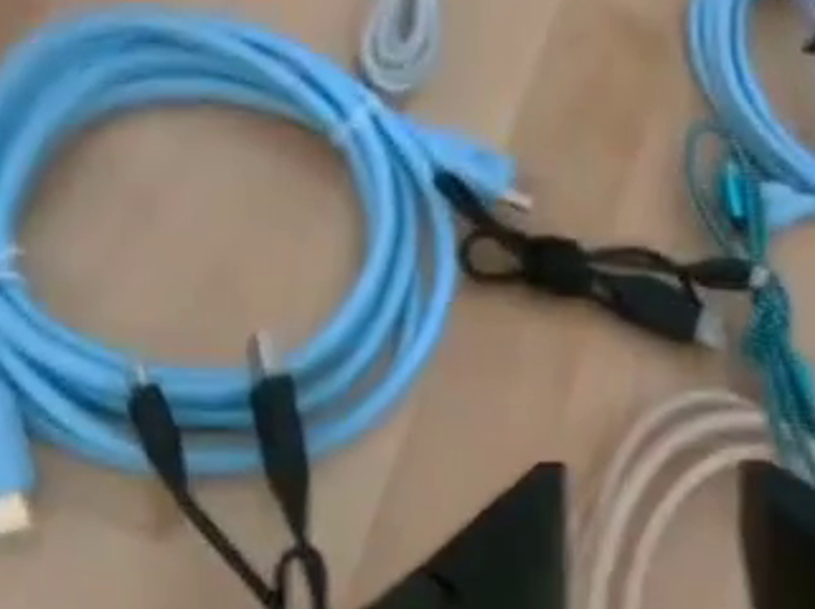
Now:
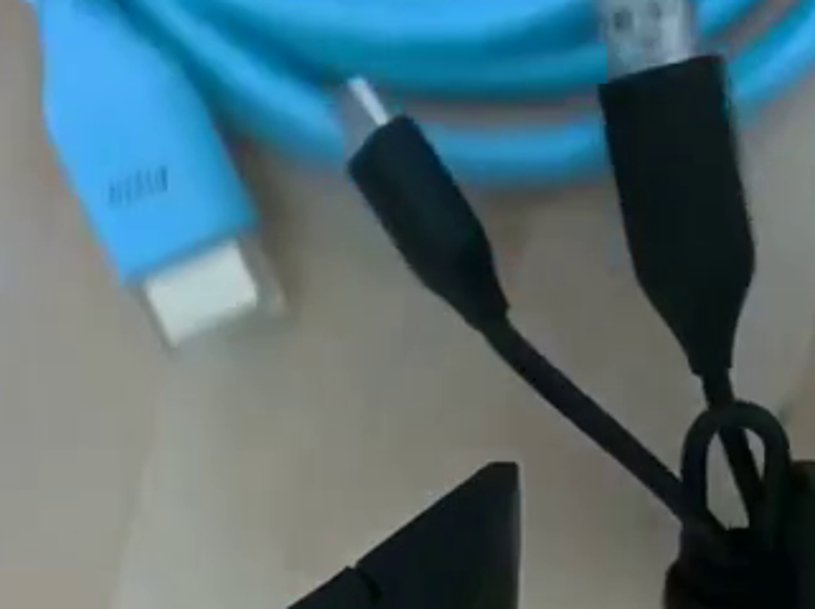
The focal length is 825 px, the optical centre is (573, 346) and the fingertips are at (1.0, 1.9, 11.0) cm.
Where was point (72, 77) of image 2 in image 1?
out of view
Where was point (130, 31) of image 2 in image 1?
out of view
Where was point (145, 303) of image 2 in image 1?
out of view
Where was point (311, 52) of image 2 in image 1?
[93, 396]
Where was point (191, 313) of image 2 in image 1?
out of view
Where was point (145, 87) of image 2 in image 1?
out of view
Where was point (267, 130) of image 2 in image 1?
[53, 435]
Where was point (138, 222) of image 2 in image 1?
out of view
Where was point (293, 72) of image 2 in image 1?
[80, 405]
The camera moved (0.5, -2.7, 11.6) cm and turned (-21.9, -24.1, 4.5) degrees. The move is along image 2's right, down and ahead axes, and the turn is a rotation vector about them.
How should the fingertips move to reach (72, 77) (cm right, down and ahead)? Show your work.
Match in image 1: out of view, so can't triangulate
Depth by eye ≈ 10.1 cm
Right of the camera = (x − centre x) × depth ÷ focal length = (72 − 573) × 10.1 ÷ 825 = -6.1 cm
Down from the camera = (y − centre y) × depth ÷ focal length = (77 − 346) × 10.1 ÷ 825 = -3.3 cm
From the fingertips = (right, down, depth) − fingertips = (-6.1, -3.3, 10.1) − (1.0, 1.9, 11.0) = (-7.1, -5.2, -0.9) cm
Would closing now pinch that exact spot? no
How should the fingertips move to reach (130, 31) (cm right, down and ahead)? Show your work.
Match in image 1: out of view, so can't triangulate
Depth by eye ≈ 10.2 cm
Right of the camera = (x − centre x) × depth ÷ focal length = (130 − 573) × 10.2 ÷ 825 = -5.5 cm
Down from the camera = (y − centre y) × depth ÷ focal length = (31 − 346) × 10.2 ÷ 825 = -3.9 cm
From the fingertips = (right, down, depth) − fingertips = (-5.5, -3.9, 10.2) − (1.0, 1.9, 11.0) = (-6.5, -5.8, -0.8) cm
Would closing now pinch that exact spot? no
